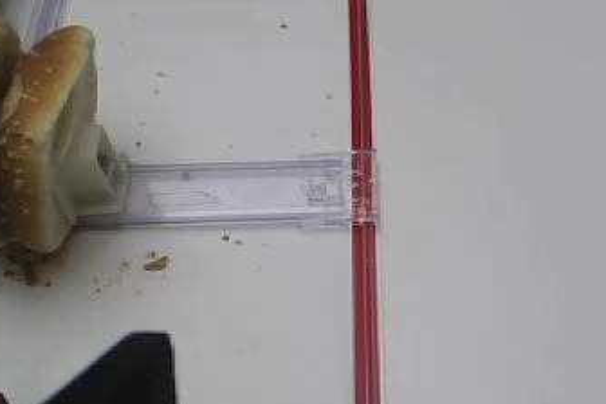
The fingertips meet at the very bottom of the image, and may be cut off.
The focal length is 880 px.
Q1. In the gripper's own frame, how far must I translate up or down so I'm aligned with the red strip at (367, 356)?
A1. The gripper should go 13.3 centimetres down.

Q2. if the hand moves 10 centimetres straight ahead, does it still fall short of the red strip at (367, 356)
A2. yes

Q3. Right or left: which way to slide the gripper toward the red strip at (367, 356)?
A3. The answer is left.

